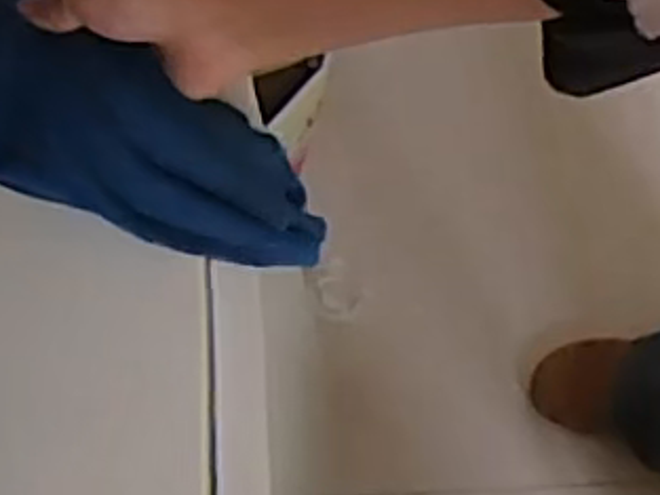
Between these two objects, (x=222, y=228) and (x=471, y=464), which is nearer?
(x=222, y=228)

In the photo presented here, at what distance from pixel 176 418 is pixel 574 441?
674 mm

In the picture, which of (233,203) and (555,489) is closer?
(233,203)

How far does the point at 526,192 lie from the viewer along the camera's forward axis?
4.330ft

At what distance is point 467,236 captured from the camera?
1320 millimetres

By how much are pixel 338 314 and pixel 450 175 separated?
199 mm

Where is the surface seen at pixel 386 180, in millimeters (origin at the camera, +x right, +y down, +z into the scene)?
(63, -74, 1304)

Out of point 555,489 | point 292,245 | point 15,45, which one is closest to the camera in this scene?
point 15,45

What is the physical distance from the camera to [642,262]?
131.8 centimetres

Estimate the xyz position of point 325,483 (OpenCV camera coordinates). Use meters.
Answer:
(-0.004, 0.247, 1.237)

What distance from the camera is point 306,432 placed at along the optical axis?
124.9 centimetres

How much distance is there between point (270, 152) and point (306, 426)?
29.52 inches

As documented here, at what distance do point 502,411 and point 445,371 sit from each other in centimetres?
7.5

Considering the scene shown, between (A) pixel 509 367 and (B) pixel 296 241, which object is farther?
(A) pixel 509 367

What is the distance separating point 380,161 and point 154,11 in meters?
0.854

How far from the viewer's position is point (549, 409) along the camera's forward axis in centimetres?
126.5

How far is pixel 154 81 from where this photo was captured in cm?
50.6

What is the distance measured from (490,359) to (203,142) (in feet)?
2.744

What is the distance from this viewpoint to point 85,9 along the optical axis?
47.3cm

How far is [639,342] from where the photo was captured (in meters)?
1.255

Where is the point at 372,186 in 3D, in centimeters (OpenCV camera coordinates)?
(4.6, -6.7, 130.3)

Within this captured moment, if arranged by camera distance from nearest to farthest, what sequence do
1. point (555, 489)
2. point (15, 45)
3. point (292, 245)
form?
point (15, 45), point (292, 245), point (555, 489)

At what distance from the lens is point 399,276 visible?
130.8 cm
